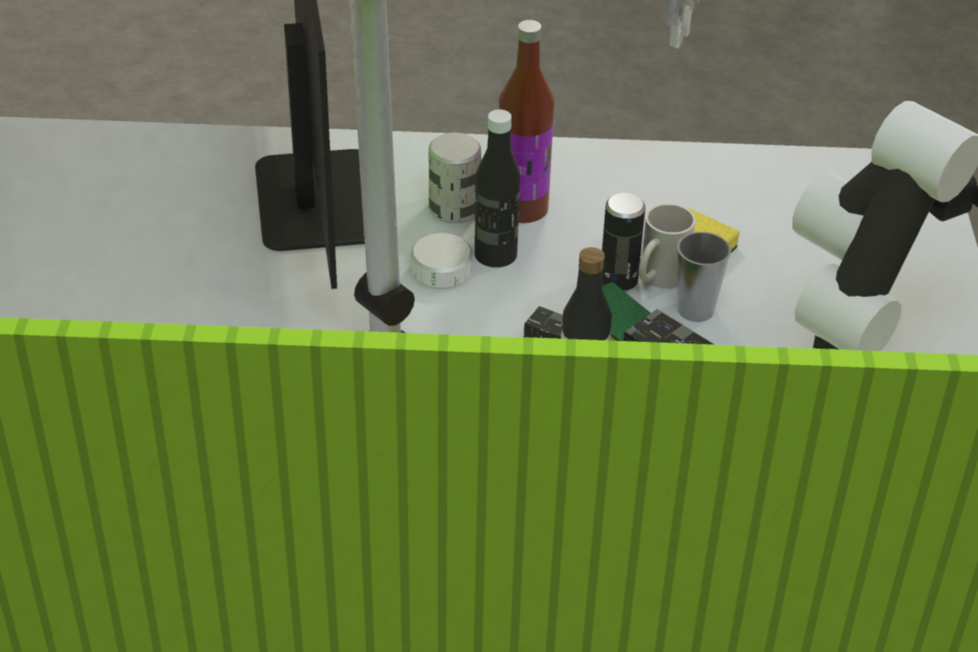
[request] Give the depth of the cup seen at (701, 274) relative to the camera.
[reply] 2.2 metres.
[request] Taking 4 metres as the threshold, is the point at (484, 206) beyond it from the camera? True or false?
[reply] False.
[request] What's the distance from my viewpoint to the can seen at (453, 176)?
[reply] 2.4 metres.
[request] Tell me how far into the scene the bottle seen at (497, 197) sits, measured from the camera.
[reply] 2.3 metres.
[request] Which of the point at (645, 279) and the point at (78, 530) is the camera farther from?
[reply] The point at (645, 279).
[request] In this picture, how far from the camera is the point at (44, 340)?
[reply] 1.4 metres.
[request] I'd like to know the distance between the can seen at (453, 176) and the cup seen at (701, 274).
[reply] 0.4 metres.
